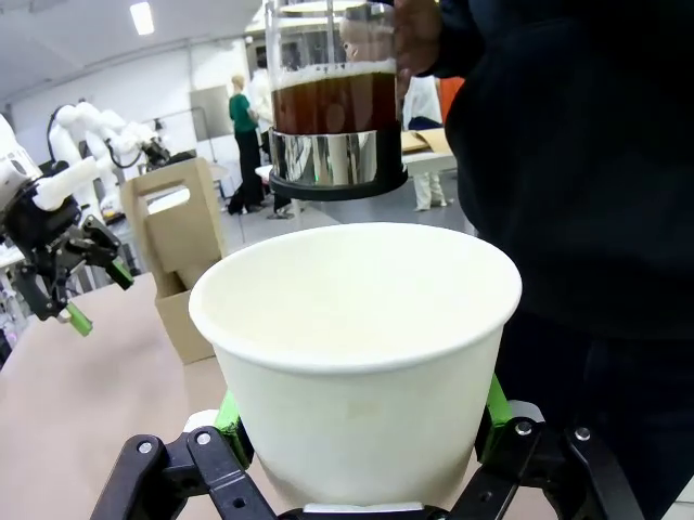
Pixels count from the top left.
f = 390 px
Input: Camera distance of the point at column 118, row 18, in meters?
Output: 3.1 meters.
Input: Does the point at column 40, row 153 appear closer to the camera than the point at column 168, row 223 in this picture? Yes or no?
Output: No.
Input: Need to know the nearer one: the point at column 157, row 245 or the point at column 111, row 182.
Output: The point at column 157, row 245.
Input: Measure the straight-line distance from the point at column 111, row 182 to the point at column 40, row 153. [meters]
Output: 3.8 meters.
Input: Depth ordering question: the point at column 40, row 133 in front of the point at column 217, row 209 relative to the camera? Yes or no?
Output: No.
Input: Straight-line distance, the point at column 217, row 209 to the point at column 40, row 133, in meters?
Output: 6.3 meters.
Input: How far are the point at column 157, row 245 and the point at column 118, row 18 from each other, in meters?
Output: 4.4 meters.
